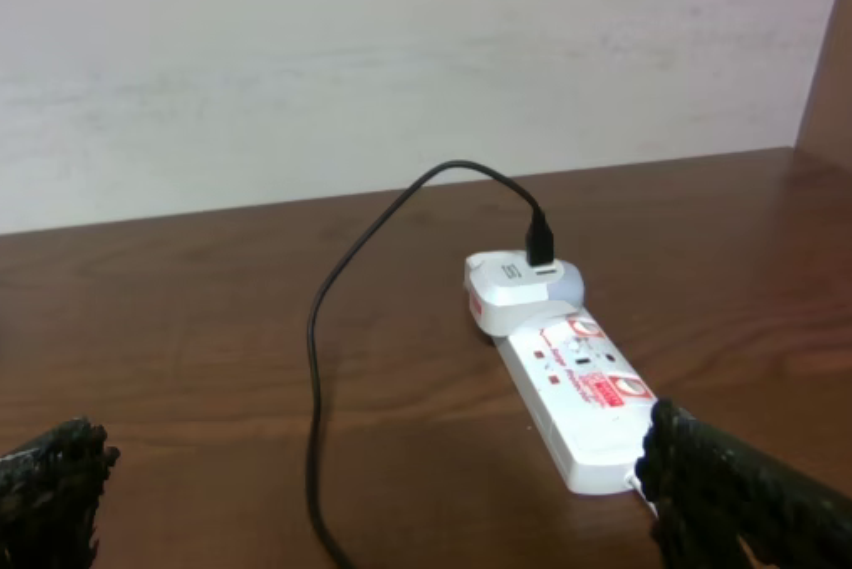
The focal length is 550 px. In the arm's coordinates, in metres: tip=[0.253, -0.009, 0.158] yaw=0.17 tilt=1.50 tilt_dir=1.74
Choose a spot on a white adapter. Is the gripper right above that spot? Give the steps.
White adapter: pixel (514, 289)
Spot straight below the gripper: below the picture
Error right in the picture ≈ 0.084 m
Error up in the picture ≈ 0.220 m
Picture right, in the arm's axes = (cos(yaw), sin(yaw)) = (cos(0.17), sin(0.17)) = (0.986, 0.169)
Picture up, in the arm's axes = (-sin(yaw), cos(yaw)) = (-0.169, 0.986)
Move = error right × picture right + error up × picture up = 0.084 × (0.986, 0.169) + 0.220 × (-0.169, 0.986) = (0.046, 0.231) m
New position = tip + move = (0.253, -0.009) + (0.046, 0.231) = (0.299, 0.222) m
Length of the move = √(0.046² + 0.231²) = 0.236 m
Lined up (within 0.02 m)? 0.236 ≥ 0.02, so no
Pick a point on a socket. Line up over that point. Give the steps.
Socket: pixel (586, 390)
Spot straight below the gripper: below the picture
Error right in the picture ≈ 0.109 m
Error up in the picture ≈ 0.159 m
Picture right, in the arm's axes = (cos(yaw), sin(yaw)) = (cos(0.17), sin(0.17)) = (0.986, 0.169)
Picture up, in the arm's axes = (-sin(yaw), cos(yaw)) = (-0.169, 0.986)
Move = error right × picture right + error up × picture up = 0.109 × (0.986, 0.169) + 0.159 × (-0.169, 0.986) = (0.081, 0.175) m
New position = tip + move = (0.253, -0.009) + (0.081, 0.175) = (0.334, 0.166) m
Length of the move = √(0.081² + 0.175²) = 0.193 m
Lined up before moving (within 0.02 m)? 0.193 ≥ 0.02, so no
